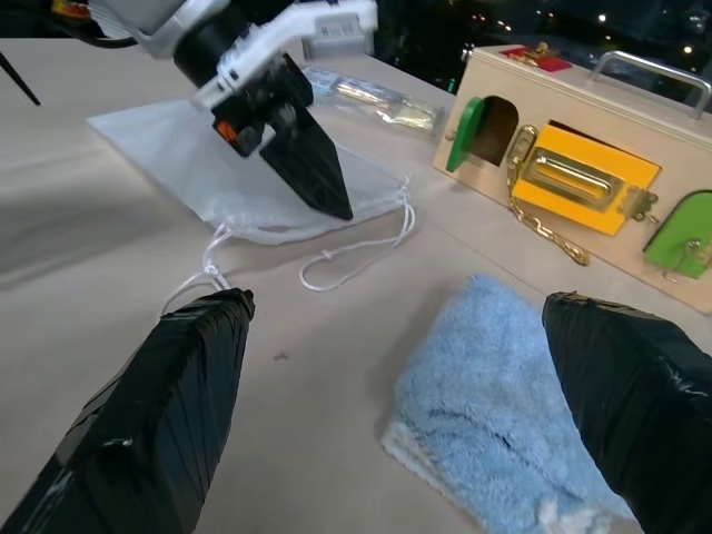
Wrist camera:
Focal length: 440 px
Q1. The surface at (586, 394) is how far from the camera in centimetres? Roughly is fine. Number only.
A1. 8

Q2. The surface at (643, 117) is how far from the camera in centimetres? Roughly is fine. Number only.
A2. 35

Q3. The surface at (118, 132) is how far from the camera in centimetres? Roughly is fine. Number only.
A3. 39

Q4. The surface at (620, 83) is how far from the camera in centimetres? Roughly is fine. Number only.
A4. 42

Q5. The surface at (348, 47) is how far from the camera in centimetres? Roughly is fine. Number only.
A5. 24

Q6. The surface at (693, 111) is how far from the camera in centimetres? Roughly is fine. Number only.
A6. 37

